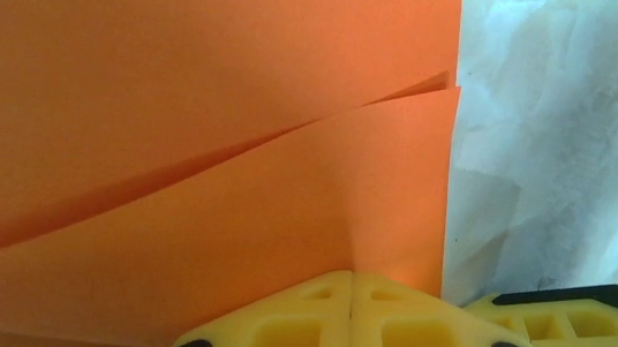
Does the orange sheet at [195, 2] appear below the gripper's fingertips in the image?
no
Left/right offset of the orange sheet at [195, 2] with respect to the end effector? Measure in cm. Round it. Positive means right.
-2
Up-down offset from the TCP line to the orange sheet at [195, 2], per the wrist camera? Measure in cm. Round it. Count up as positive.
6
